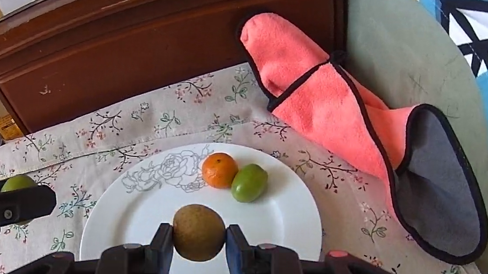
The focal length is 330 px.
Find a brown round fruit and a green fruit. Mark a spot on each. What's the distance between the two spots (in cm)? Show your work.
Brown round fruit: pixel (198, 227), depth ≈ 13.9 cm
Green fruit: pixel (249, 184), depth ≈ 27.4 cm
Gap across the image ≈ 4.4 cm
Depth gap = 27.4 - 13.9 = 13.5 cm
Distance = √(gap across the image² + depth gap²) = √(4.4² + 13.5²) = 14.2 cm
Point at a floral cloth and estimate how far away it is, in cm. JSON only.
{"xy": [76, 158], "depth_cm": 39.1}
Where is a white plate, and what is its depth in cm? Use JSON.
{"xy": [166, 181], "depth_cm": 32.1}
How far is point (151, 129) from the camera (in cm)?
38.3
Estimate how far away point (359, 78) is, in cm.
37.0
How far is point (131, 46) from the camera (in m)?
0.351
